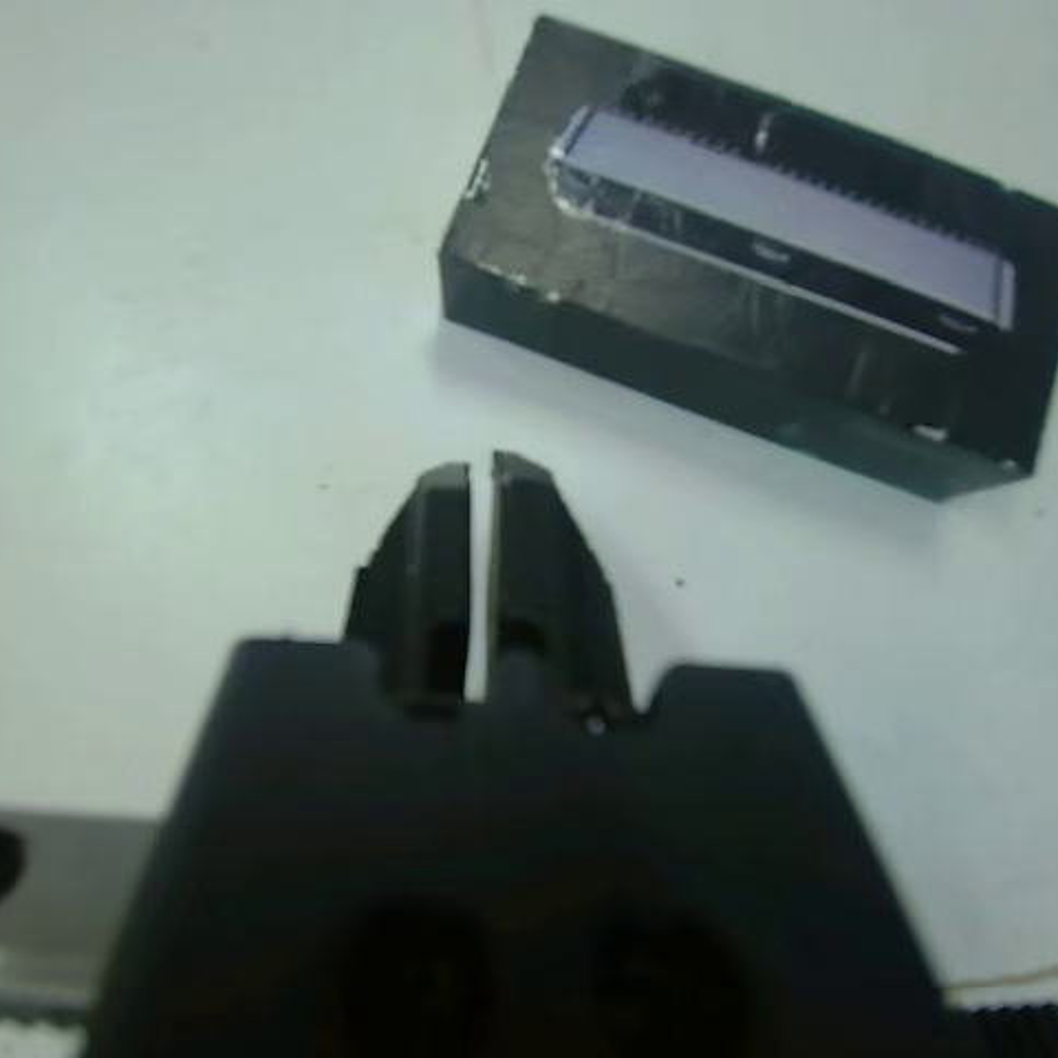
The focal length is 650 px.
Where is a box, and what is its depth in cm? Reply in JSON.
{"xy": [677, 232], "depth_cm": 12.5}
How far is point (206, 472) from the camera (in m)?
0.145
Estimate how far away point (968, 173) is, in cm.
12.8
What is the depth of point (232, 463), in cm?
14.5
